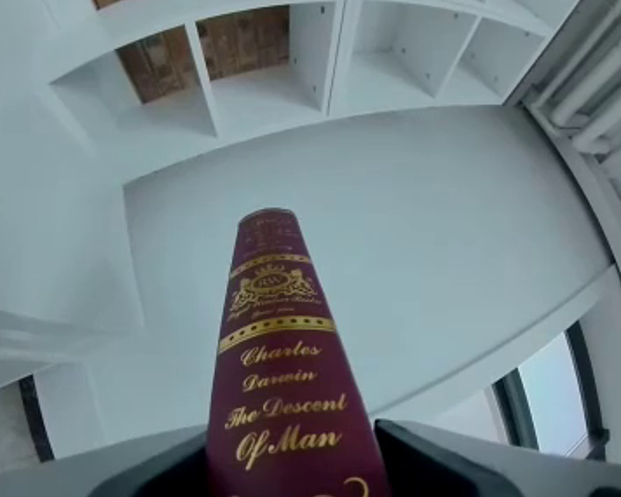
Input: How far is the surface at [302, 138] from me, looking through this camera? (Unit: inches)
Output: around 39.1 inches
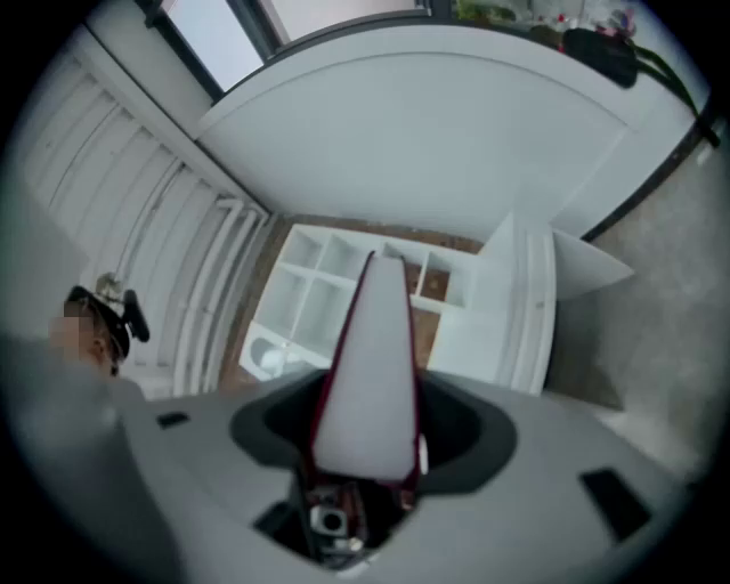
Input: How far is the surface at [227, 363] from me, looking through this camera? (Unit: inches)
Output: around 51.1 inches
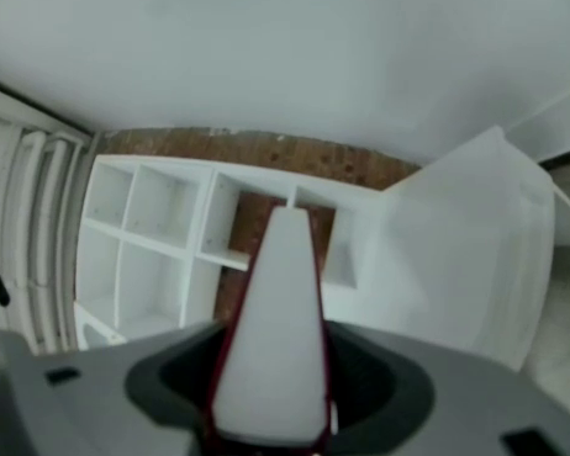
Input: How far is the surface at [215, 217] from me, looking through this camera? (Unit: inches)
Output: around 22.2 inches
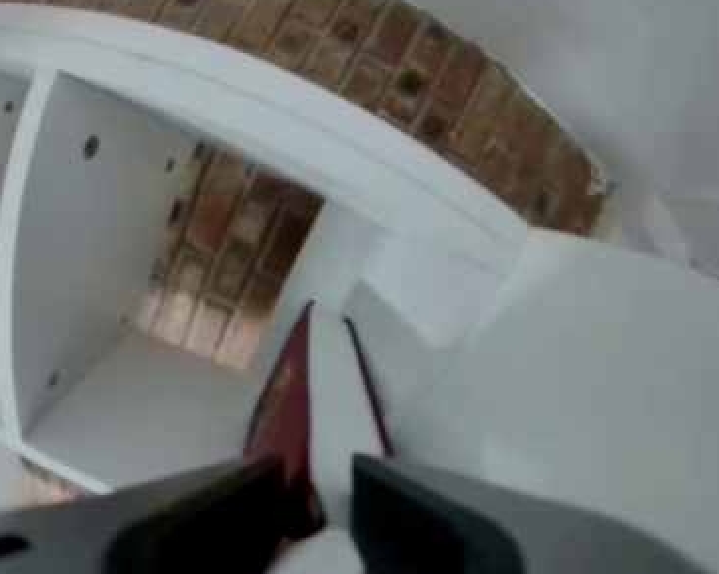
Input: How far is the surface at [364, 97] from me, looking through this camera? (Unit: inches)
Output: around 16.0 inches
